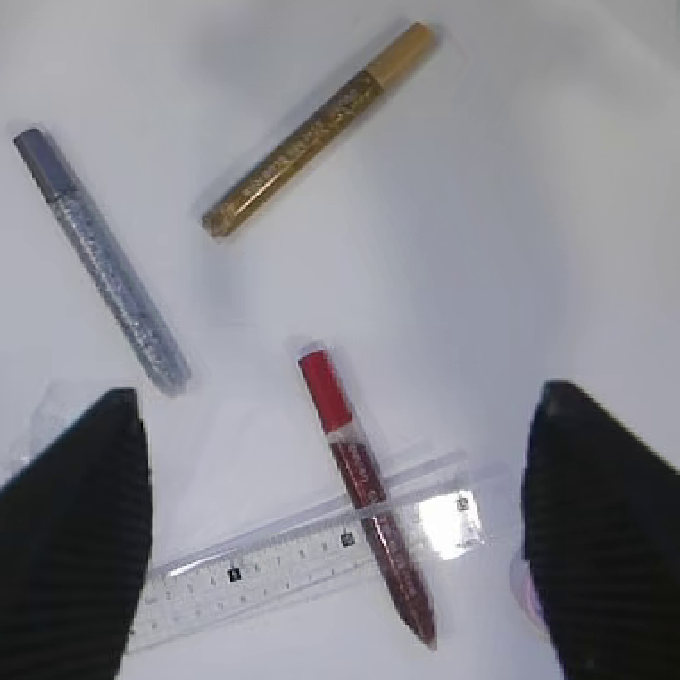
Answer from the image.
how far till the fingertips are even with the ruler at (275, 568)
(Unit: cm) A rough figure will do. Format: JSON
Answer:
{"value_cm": 18}
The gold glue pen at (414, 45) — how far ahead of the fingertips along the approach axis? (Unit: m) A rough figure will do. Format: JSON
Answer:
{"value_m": 0.28}
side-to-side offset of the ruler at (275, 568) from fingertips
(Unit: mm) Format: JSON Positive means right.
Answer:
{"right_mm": -21}
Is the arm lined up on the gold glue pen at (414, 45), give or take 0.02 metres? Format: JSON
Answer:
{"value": false}
